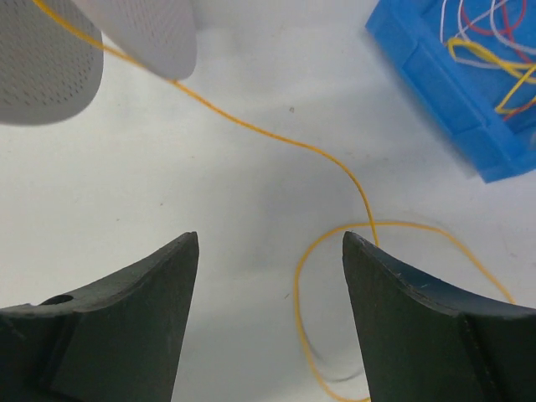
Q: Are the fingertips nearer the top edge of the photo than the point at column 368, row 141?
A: no
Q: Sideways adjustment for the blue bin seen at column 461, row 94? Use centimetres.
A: 12.9 cm to the right
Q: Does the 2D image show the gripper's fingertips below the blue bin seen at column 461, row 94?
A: yes
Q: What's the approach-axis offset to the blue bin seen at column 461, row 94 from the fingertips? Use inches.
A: 4.5 in
